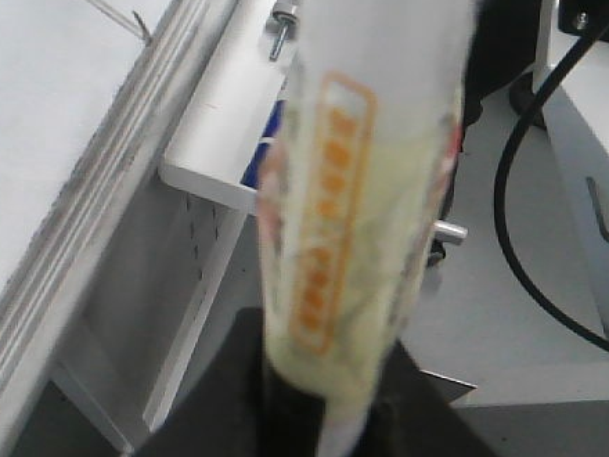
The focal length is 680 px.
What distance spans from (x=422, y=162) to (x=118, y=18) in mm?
172

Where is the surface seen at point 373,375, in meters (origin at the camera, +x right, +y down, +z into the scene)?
(0.008, 0.018, 0.084)

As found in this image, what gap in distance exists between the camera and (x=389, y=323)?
81 mm

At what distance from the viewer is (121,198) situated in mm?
202

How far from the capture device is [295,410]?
0.083m

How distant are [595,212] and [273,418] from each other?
1.185 ft

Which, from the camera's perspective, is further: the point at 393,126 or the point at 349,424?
the point at 349,424

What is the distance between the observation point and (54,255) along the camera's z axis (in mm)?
189

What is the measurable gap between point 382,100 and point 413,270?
0.078 ft

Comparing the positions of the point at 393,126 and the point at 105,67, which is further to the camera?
the point at 105,67

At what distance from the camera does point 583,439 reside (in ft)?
1.744

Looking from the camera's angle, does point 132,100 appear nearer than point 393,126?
No

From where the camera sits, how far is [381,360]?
0.278 ft

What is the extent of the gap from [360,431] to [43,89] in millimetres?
149

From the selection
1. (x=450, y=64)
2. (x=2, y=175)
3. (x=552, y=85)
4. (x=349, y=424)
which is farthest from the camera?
(x=552, y=85)

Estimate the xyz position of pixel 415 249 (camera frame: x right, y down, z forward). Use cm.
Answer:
(1.2, 0.2, 7.5)

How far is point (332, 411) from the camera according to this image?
83 millimetres

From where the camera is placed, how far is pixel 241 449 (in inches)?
2.96

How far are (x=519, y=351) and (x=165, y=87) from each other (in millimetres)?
954

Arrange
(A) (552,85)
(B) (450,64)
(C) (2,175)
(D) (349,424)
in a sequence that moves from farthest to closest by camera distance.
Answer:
(A) (552,85) > (C) (2,175) > (D) (349,424) > (B) (450,64)

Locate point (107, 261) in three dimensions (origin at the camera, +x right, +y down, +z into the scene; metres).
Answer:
(-0.058, 0.009, 0.204)

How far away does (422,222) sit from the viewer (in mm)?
72
